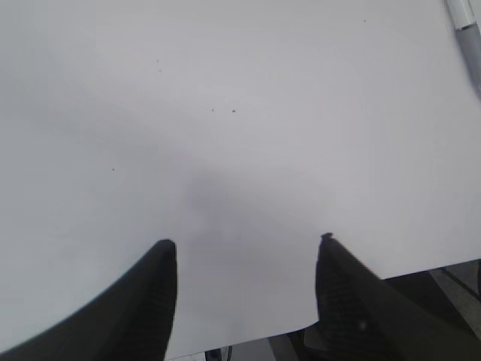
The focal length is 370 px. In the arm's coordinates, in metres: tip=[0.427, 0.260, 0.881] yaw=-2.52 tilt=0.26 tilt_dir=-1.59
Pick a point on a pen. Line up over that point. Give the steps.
Pen: at (467, 37)
Going straight down, the gripper lands at: (217, 194)
Error right in the picture ≈ 0.149 m
Error up in the picture ≈ 0.094 m
Picture right, in the arm's axes = (cos(yaw), sin(yaw)) = (cos(-2.52), sin(-2.52)) = (-0.813, -0.582)
Picture up, in the arm's axes = (-sin(yaw), cos(yaw)) = (0.582, -0.813)
Move = error right × picture right + error up × picture up = 0.149 × (-0.813, -0.582) + 0.094 × (0.582, -0.813) = (-0.066, -0.163) m
New position = tip + move = (0.427, 0.260) + (-0.066, -0.163) = (0.361, 0.097) m
Length of the move = √((-0.066)² + (-0.163)²) = 0.176 m
Lined up to begin with (within 0.02 m)? 0.176 ≥ 0.02, so no
